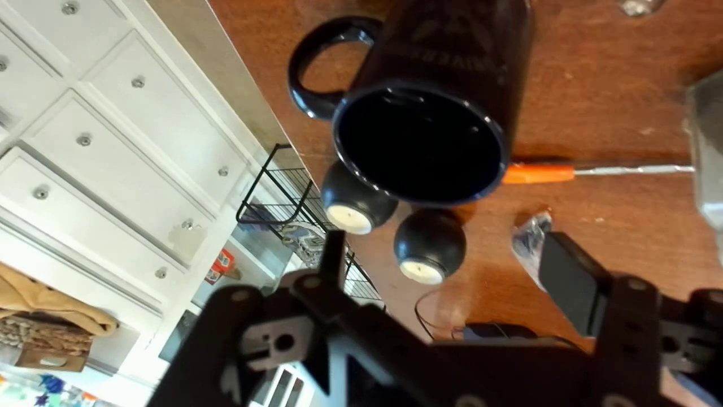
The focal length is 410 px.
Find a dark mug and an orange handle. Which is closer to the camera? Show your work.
Dark mug: at (422, 117), depth ~ 22.0 cm
Orange handle: at (523, 174), depth ~ 29.5 cm
Comparison: 22.0 < 29.5
Answer: dark mug
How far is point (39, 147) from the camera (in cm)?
109.8
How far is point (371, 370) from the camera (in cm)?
8.3
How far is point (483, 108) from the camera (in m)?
0.15
